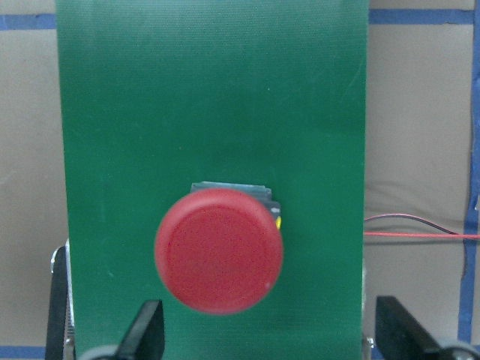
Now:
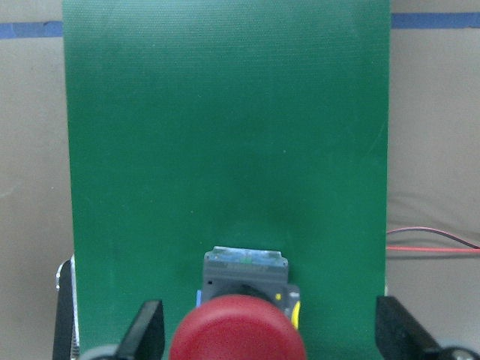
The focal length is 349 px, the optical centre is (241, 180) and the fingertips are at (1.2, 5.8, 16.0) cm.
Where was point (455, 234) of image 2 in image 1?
[432, 220]
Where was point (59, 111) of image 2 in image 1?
[52, 102]
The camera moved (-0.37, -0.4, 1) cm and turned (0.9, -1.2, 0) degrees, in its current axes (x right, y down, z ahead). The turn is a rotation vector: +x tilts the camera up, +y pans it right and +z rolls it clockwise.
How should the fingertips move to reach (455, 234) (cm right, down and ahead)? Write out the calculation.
In image 1: (432, 220)
Lens distortion: small, but there's too little parallax to triangulate reliably
Estimated depth ≈ 23.2 cm
Right of the camera = (x - centre x) · depth / focal length = (455 - 241) · 23.2 / 349 = 14.2 cm
Down from the camera = (y - centre y) · depth / focal length = (234 - 180) · 23.2 / 349 = 3.6 cm
Offset = (right, down, depth) - fingertips = (14.2, 3.6, 23.2) - (1.2, 5.8, 16.0) = (13.0, -2.2, 7.2) cm
Is that point where the fingertips would close? no
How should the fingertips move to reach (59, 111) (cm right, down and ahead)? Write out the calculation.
In image 1: (52, 102)
Lens distortion: small
With the camera's turn undone = (52, 102) rotated by (-0.9, 1.2, 0) degrees = (62, 109)
Shift in x = 62 - 59 = 3 px, too small to triangulate
Estimated depth ≈ 23.8 cm
Right of the camera = (x - centre x) · depth / focal length = (59 - 241) · 23.8 / 349 = -12.4 cm
Down from the camera = (y - centre y) · depth / focal length = (111 - 180) · 23.8 / 349 = -4.7 cm
Offset = (right, down, depth) - fingertips = (-12.4, -4.7, 23.8) - (1.2, 5.8, 16.0) = (-13.6, -10.5, 7.8) cm
Is that point where the fingertips would close? no
